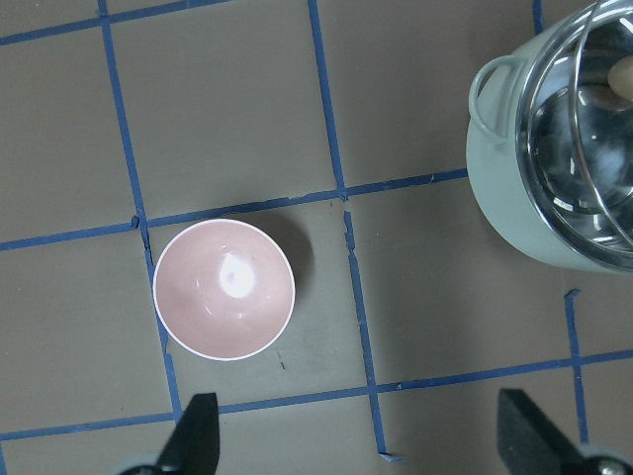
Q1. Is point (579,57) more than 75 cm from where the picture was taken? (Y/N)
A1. N

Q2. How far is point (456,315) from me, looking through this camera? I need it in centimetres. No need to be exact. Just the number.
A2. 54

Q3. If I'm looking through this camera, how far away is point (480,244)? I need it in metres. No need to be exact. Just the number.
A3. 0.53

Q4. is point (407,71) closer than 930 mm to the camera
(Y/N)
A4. Y

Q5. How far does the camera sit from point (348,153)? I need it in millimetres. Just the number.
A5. 526

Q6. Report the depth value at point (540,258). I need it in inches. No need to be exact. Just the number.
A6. 17

